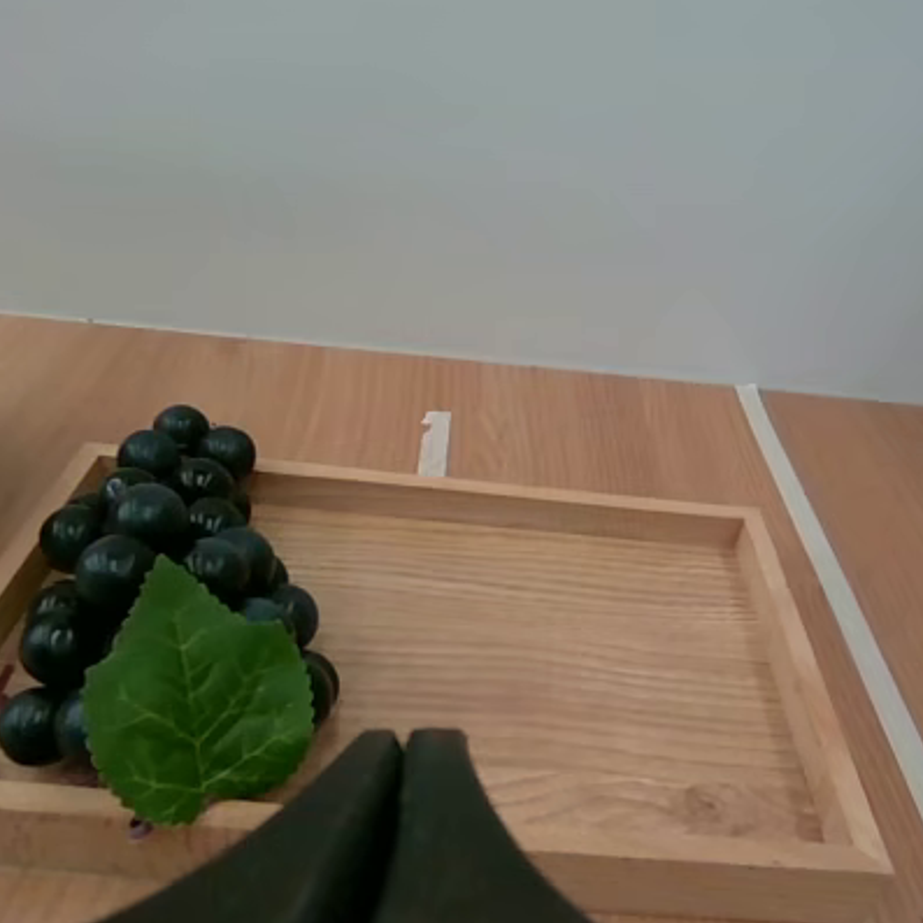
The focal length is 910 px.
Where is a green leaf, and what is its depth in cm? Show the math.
Pixel: (198, 698)
Edges: (136, 811), (252, 623)
Size in the image = √((252 - 136)² + (811 - 623)²) = 221 px
Actual size ≈ 5.0 cm
Depth = focal length · actual size / size in the image = 910 · 5.0 / 221 = 20.6 cm
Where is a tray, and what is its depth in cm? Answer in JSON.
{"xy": [612, 642], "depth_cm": 30.7}
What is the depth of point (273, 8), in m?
0.386
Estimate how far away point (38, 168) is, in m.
0.427
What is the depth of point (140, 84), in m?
0.405
